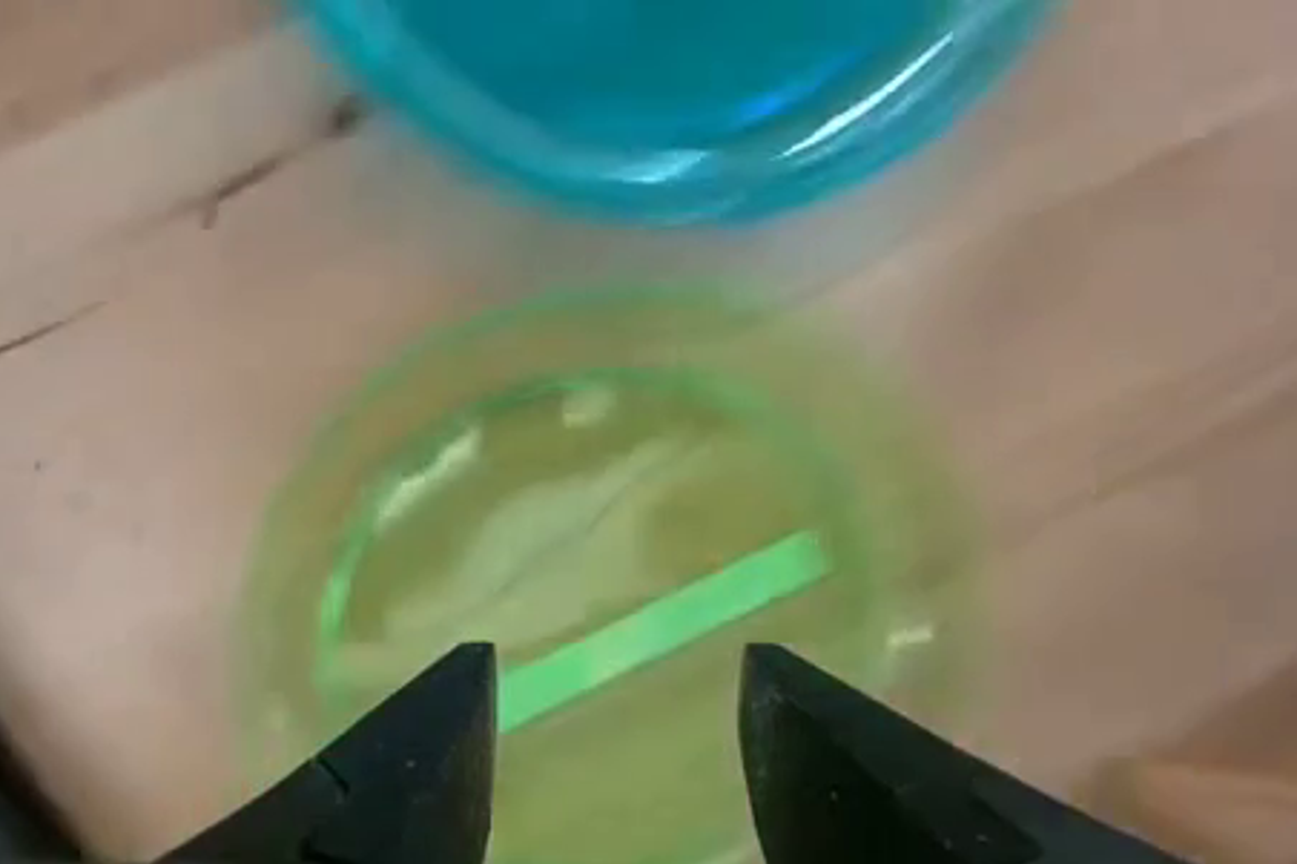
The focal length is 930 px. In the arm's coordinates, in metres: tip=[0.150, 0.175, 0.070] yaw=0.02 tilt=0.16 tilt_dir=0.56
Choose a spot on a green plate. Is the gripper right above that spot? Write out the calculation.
Green plate: at (598, 601)
Spot straight below the gripper: (539, 513)
Offset right in the image: about 0.013 m
Offset up in the image: about -0.020 m
Image right, in the arm's axes = (cos(yaw), sin(yaw)) = (cos(0.02), sin(0.02)) = (1.000, 0.020)
Image up, in the arm's axes = (-sin(yaw), cos(yaw)) = (-0.020, 1.000)
Move = offset right * image right + offset up * image up = 0.013 * (1.000, 0.020) + (-0.020) * (-0.020, 1.000) = (0.013, -0.020) m
Target = tip + move = (0.150, 0.175) + (0.013, -0.020) = (0.163, 0.155) m
Length of the move = sqrt(0.013^2 + (-0.020)^2) = 0.024 m
Lined up (within 0.02 m)? 0.024 >= 0.02, so no
